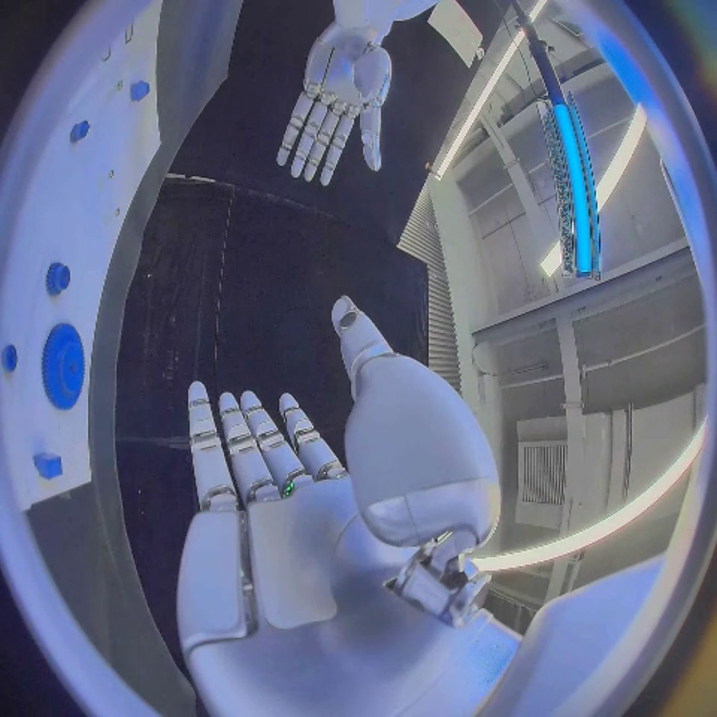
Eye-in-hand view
### Which has more distance from the camera: the spot at (463, 209) or the spot at (217, 229)? Reply in plain English.
The spot at (463, 209) is more distant.

### How far does the spot at (217, 229) sit from the spot at (463, 209)? Reply in plain English.
Around 2575 mm.

### What's the front-to-back distance from the spot at (229, 284) to the spot at (493, 199), relative to the camera? Reply in plain English.
It's 1312 mm deeper.

### Estimate how far from the lens the spot at (483, 230) is. Reply in plain English.
The spot at (483, 230) sits about 2230 mm away.

### The spot at (295, 366) — depth? Reply in plain English.
I'd say 755 mm.

### Measure how far the spot at (483, 230) and the spot at (295, 366) are from each other. Reply in plain English.
About 2907 mm apart.

### Would the spot at (215, 203) be more than 300 mm from the camera in this shot? Yes or no?
yes

